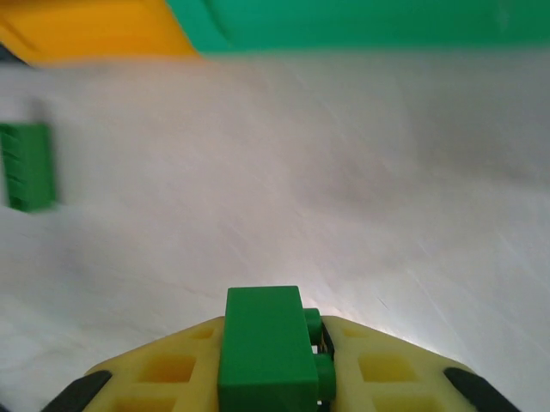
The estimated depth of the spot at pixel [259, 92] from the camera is 16 cm.
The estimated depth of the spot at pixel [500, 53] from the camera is 12 cm.
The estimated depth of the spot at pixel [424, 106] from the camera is 13 cm.
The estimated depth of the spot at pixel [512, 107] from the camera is 12 cm.
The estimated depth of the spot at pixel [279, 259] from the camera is 18 cm.
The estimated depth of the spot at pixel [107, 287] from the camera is 25 cm.
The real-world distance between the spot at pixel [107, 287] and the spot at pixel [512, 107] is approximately 27 cm.
